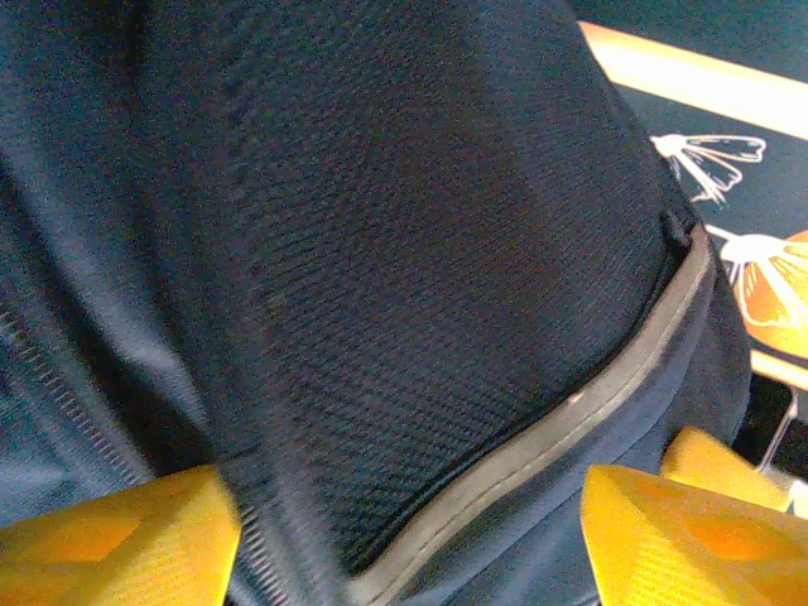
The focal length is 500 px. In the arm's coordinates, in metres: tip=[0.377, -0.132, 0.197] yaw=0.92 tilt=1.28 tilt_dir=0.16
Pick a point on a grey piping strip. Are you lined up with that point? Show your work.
Grey piping strip: at (594, 404)
Going straight down, the gripper lands at: (409, 487)
Gap right in the image ≈ 0.031 m
Gap up in the image ≈ -0.008 m, ignoring height (the point only appears above the landing spot because of the viewpoint)
Image right, in the arm's axes = (cos(yaw), sin(yaw)) = (cos(0.92), sin(0.92)) = (0.606, 0.796)
Image up, in the arm's axes = (-sin(yaw), cos(yaw)) = (-0.796, 0.606)
Move = gap right × image right + gap up × image up = 0.031 × (0.606, 0.796) + (-0.008) × (-0.796, 0.606) = (0.025, 0.020) m
Goal = tip + move = (0.377, -0.132) + (0.025, 0.020) = (0.402, -0.112) m
Distance to move = √(0.025² + 0.020²) = 0.032 m
Lined up (within 0.02 m)? 0.032 ≥ 0.02, so no
